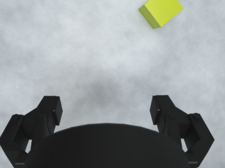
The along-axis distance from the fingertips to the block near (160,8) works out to 202mm.
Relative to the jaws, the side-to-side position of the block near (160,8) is 90mm right.
